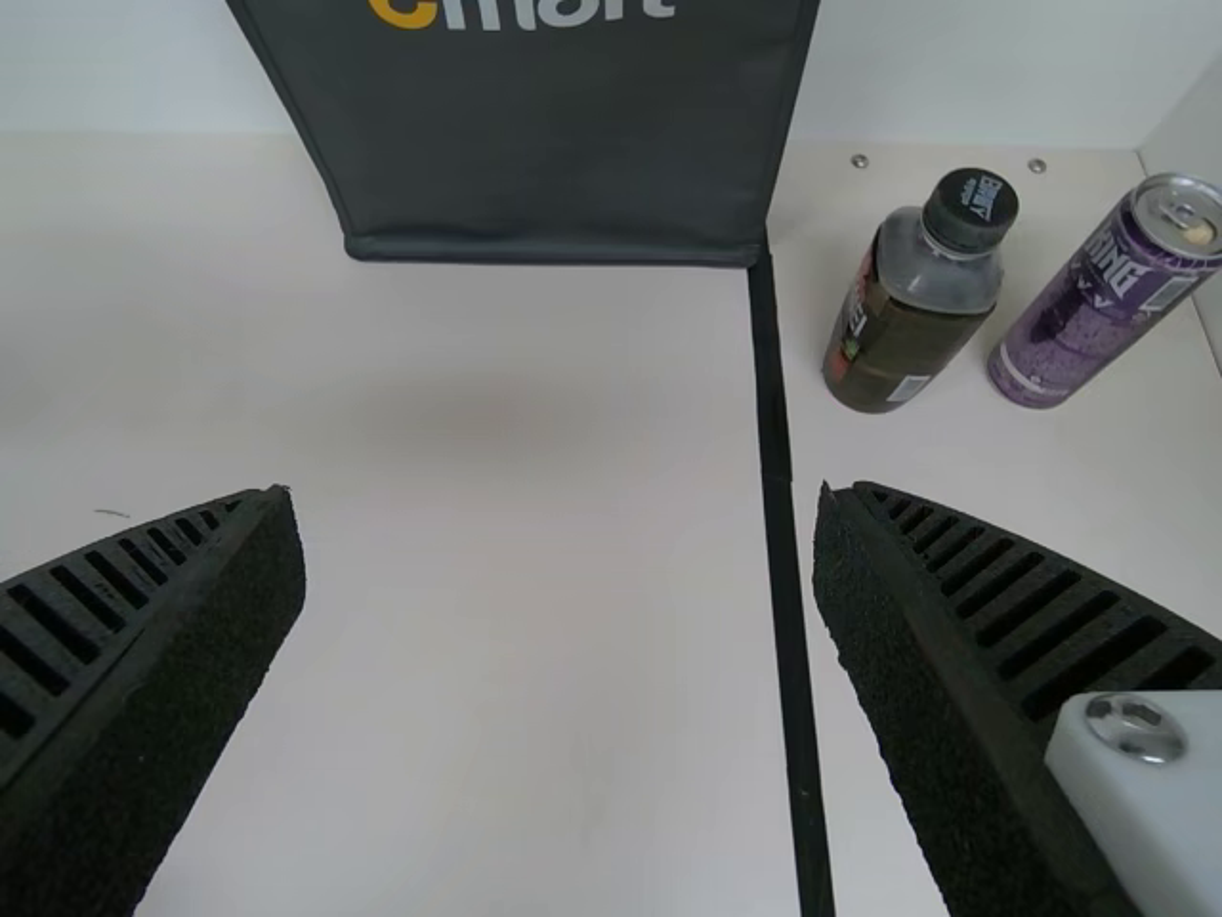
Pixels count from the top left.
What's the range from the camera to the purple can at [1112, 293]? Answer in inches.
15.6 inches
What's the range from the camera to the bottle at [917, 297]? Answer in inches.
15.2 inches
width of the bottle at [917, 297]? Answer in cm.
7.1 centimetres
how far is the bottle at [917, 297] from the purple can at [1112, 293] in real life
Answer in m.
0.109 metres
